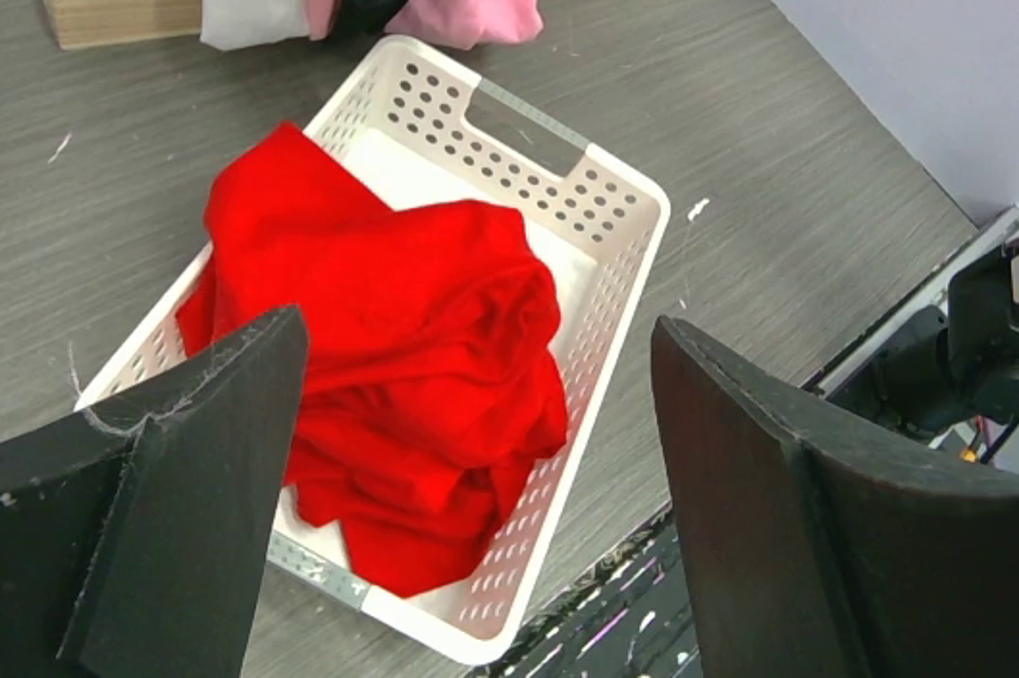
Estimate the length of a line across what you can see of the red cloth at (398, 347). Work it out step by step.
True size ~ 22.5 cm
Edge pixels: (258, 145), (512, 511)
Apparent size = sqrt((512 - 258)**2 + (511 - 145)**2) = 446 px
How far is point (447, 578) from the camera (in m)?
0.391
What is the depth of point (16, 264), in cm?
40.7
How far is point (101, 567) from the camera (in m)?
0.071
